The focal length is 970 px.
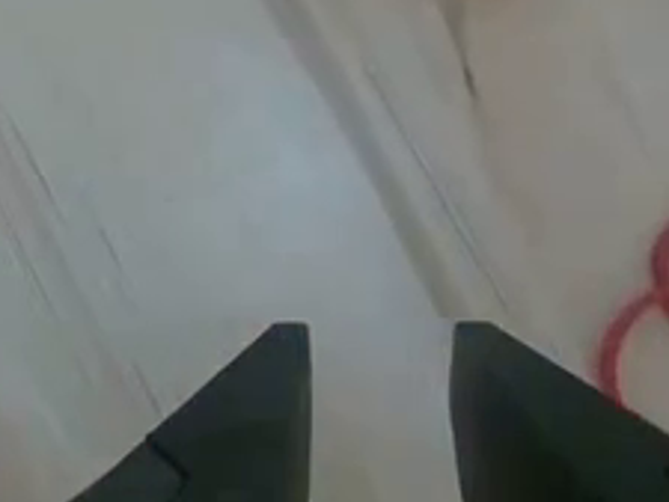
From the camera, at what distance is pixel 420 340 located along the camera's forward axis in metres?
0.160

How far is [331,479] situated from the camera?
0.507 ft

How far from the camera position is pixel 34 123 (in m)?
0.155

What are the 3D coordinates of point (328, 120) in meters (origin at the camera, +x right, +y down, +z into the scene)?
(-0.001, -0.022, 0.163)

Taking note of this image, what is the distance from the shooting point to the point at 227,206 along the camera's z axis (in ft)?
0.519

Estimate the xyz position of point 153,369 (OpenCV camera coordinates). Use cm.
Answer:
(-2.9, 1.9, 15.2)

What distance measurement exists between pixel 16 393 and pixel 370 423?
0.182 feet

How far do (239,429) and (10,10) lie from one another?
4.19 inches

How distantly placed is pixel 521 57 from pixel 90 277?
83mm

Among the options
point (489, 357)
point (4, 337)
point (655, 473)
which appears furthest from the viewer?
point (4, 337)

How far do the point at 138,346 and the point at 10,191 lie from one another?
0.032m

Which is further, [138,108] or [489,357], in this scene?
[138,108]

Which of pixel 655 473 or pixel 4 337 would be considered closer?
pixel 655 473

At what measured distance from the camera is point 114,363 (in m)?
0.152

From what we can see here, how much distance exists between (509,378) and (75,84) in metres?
0.097

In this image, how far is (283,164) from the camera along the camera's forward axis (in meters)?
0.161

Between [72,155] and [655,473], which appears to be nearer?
[655,473]

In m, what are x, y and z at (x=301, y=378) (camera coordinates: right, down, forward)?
(-0.003, 0.012, 0.090)

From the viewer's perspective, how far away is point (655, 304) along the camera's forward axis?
16.8 centimetres

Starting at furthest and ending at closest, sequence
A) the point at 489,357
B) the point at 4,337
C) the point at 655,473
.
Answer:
the point at 4,337
the point at 489,357
the point at 655,473

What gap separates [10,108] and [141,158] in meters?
0.023

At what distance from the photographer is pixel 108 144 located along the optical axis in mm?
156

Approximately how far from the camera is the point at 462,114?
0.167 m
